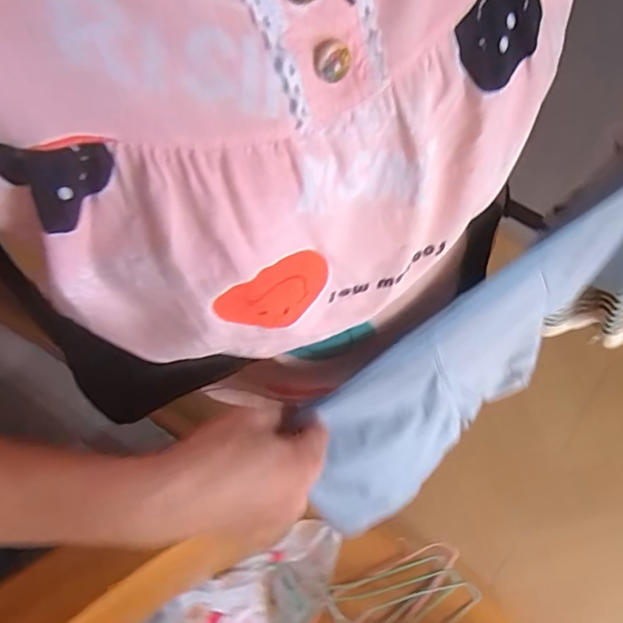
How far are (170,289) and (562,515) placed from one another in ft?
4.021

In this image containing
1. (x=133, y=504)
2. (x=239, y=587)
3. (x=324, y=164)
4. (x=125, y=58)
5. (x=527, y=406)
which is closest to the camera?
(x=125, y=58)

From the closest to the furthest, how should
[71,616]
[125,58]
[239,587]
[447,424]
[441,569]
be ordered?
[125,58] → [71,616] → [447,424] → [239,587] → [441,569]

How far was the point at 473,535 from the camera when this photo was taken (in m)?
1.054

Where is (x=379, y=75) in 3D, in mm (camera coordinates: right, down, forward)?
(28, -92, 219)

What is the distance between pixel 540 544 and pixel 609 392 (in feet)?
1.283

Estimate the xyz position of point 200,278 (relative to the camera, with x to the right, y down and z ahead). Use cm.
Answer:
(-4.4, -1.3, 24.8)

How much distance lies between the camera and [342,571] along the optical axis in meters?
0.880

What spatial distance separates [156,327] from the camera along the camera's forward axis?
30.2cm

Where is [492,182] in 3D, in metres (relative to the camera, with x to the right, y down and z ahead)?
(0.098, -0.069, 0.283)

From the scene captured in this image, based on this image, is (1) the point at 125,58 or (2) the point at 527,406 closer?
(1) the point at 125,58

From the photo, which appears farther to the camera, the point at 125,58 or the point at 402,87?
the point at 402,87

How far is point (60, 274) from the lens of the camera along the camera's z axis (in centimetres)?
24.9

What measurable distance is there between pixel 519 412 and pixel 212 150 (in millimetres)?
1021

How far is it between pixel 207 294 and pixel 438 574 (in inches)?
30.12

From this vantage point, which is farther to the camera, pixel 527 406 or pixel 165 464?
pixel 527 406

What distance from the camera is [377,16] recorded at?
8.06 inches

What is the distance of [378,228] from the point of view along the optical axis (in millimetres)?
283

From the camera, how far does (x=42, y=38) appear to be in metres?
0.181

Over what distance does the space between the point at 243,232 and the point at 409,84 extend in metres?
0.090

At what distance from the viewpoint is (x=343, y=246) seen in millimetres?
284

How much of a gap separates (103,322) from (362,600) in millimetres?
718

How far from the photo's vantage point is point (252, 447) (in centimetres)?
31.1
